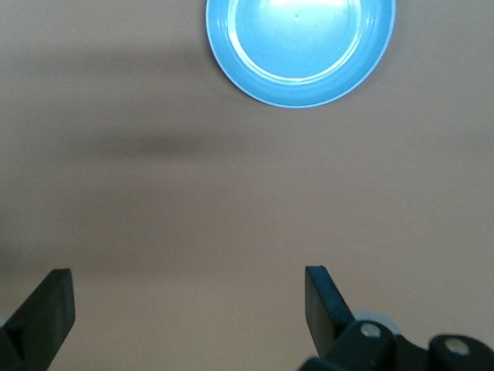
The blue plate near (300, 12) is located 34 cm from the end effector's fingertips.
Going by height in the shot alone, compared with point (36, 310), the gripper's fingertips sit higher.
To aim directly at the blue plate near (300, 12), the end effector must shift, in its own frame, up.
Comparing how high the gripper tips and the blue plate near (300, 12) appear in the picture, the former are lower.
